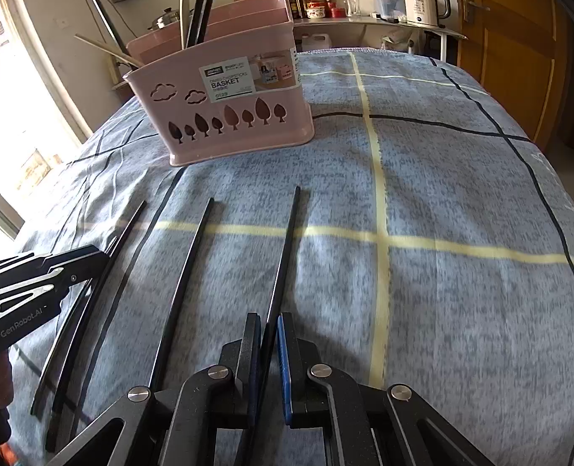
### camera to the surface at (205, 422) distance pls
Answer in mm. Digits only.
52

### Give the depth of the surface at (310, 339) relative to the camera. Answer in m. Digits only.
0.117

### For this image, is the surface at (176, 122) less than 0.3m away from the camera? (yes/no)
yes

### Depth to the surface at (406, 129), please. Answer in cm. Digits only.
21.0

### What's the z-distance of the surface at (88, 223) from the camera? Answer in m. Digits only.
0.211

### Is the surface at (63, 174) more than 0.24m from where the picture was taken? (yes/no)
yes

